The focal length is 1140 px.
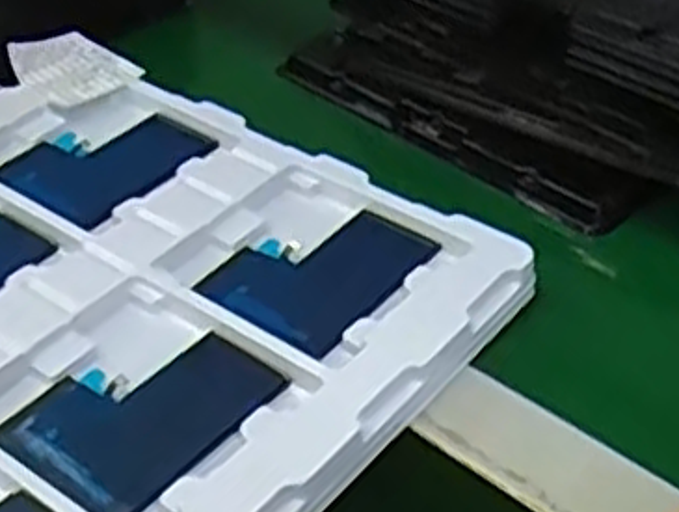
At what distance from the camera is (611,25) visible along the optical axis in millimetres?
552

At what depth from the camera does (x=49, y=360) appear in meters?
0.448

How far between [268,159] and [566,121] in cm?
14.9

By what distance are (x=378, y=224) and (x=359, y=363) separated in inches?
3.85

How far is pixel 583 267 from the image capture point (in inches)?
22.56

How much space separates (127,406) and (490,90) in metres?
0.270

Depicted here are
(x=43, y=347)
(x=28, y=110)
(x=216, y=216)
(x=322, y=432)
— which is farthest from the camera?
(x=28, y=110)

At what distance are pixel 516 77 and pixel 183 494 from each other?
29.7cm

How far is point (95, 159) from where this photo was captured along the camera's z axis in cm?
56.6

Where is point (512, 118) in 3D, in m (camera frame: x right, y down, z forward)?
(0.089, -0.071, 0.588)

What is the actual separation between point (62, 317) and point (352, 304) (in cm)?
11.9

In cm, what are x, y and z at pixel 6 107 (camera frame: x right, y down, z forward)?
(-17.1, -7.6, 58.5)

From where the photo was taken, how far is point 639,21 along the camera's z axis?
547mm

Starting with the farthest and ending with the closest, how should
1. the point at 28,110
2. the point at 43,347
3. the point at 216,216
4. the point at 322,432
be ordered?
the point at 28,110 > the point at 216,216 > the point at 43,347 > the point at 322,432

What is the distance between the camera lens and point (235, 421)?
0.423 m

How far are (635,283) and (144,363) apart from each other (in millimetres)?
265

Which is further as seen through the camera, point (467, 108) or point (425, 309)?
point (467, 108)

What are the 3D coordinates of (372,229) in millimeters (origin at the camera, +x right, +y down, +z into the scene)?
(15, -12, 514)

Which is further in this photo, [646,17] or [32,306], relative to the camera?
[646,17]

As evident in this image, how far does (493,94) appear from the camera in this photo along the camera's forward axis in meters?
0.595

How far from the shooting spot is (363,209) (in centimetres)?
52.5

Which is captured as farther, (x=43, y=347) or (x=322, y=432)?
(x=43, y=347)

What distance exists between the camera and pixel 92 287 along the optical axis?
0.477m
